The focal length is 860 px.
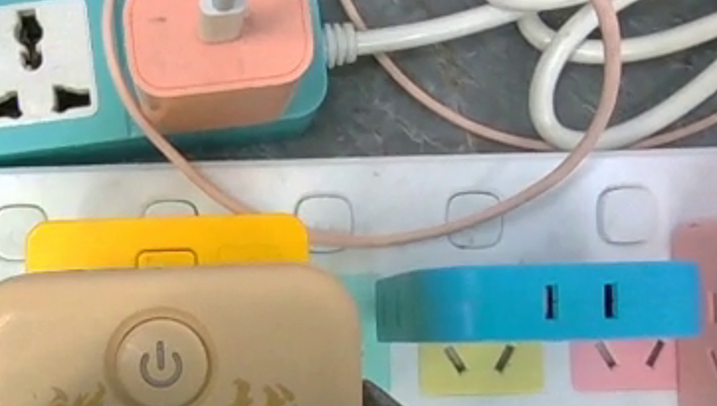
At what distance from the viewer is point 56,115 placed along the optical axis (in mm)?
229

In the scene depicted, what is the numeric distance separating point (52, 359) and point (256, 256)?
0.222ft

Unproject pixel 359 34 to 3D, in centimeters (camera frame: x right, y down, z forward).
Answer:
(-0.1, -4.9, 26.6)

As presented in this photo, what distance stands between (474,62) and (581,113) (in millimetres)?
37

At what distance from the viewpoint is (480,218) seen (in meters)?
0.24

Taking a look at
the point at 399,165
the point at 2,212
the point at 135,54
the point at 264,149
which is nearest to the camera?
the point at 135,54

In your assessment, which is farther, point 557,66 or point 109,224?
point 557,66

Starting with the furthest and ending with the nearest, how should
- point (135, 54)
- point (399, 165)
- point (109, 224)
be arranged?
point (399, 165), point (135, 54), point (109, 224)

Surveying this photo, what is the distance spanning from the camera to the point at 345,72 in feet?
0.91

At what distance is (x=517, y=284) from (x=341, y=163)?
7.3cm

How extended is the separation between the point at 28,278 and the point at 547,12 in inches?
8.38

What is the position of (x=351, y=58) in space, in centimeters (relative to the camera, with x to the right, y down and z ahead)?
(-0.3, -4.2, 26.6)

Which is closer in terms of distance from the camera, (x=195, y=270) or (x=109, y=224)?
(x=195, y=270)

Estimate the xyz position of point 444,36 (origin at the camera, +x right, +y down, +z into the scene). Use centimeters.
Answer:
(2.4, -4.8, 26.9)

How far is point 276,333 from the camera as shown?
11.8cm

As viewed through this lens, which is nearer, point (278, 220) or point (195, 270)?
point (195, 270)

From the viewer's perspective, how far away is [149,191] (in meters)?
0.23

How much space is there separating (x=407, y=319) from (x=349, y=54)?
0.09m

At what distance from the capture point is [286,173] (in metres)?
0.24

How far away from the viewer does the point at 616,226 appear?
25.5cm

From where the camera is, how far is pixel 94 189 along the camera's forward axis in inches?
8.98

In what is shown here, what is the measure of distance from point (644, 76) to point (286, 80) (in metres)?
0.14

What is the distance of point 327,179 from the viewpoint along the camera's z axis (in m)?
0.24
